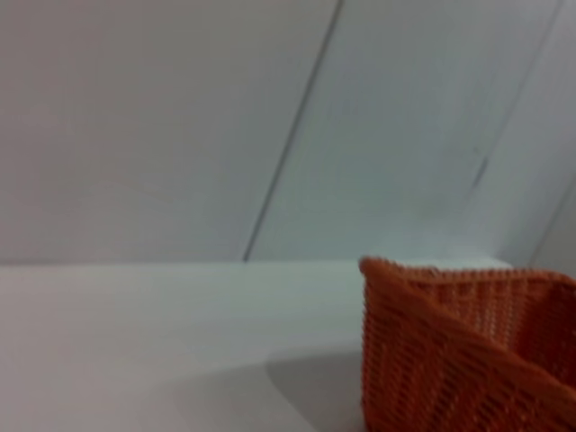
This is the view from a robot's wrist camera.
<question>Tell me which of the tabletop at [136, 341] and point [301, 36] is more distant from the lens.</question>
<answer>Point [301, 36]</answer>
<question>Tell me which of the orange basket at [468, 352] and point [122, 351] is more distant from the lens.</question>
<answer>Point [122, 351]</answer>
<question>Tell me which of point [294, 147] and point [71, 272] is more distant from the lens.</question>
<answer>Point [294, 147]</answer>
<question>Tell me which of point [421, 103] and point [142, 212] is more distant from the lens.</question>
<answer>Point [421, 103]</answer>
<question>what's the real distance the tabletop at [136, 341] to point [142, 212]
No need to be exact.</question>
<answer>Around 0.12 meters</answer>
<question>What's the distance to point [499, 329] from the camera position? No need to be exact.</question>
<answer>Around 0.49 meters</answer>
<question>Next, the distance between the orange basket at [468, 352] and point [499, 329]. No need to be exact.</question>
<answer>Around 0.22 meters</answer>
